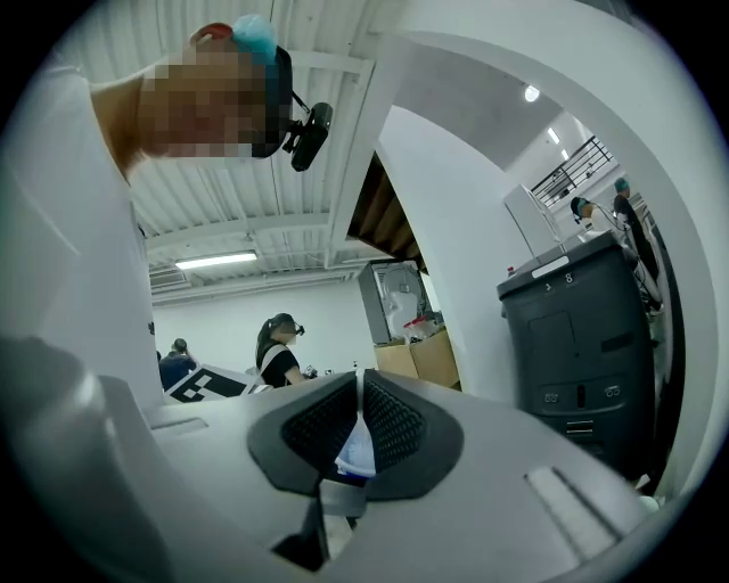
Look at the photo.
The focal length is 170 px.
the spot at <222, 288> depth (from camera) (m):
2.551
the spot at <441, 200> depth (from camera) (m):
0.940
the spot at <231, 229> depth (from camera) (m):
1.630
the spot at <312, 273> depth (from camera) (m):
2.943
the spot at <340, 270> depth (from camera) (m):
3.043
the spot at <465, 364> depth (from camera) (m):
0.665
